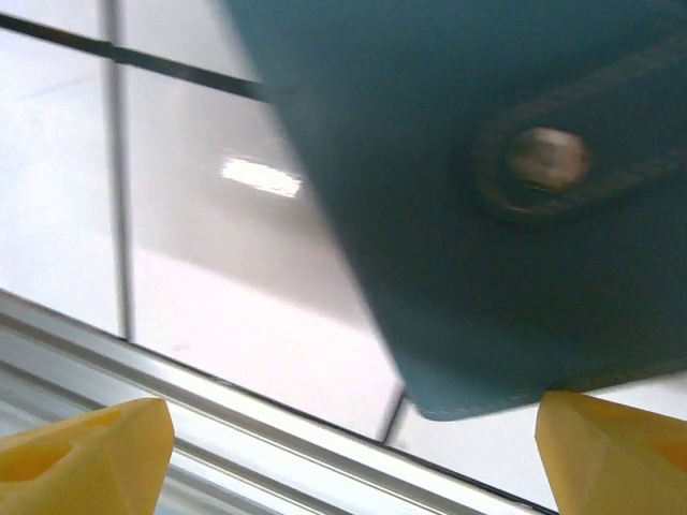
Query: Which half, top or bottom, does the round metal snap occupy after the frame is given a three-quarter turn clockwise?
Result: top
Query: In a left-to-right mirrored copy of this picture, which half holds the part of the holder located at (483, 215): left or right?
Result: left
